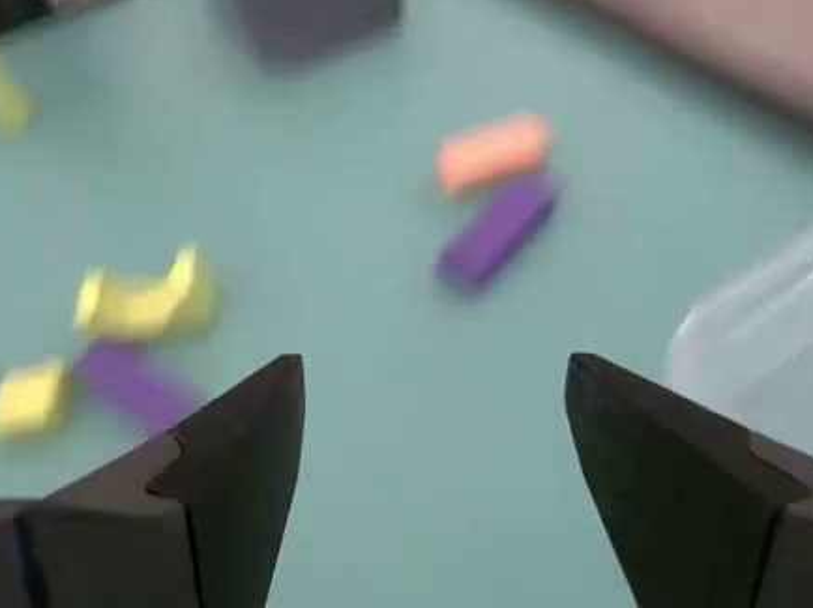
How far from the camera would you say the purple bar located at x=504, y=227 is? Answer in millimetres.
About 312 millimetres
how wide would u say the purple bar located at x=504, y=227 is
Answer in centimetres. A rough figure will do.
About 3 centimetres
